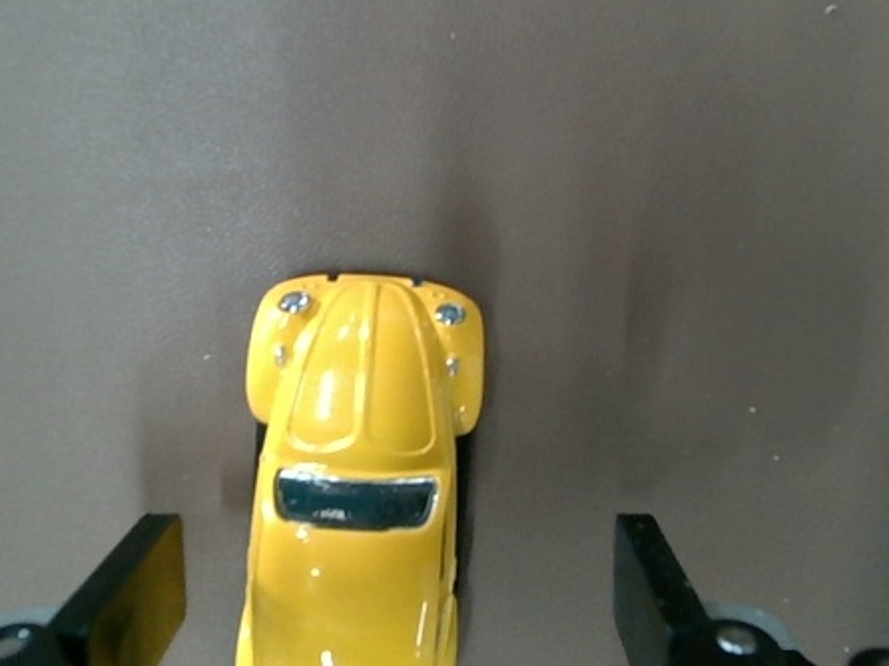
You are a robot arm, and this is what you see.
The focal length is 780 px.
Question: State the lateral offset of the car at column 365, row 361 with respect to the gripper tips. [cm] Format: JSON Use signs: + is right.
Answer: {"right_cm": -0.5}

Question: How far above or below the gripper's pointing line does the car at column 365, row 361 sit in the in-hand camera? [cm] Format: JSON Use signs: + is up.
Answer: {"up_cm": 4.0}

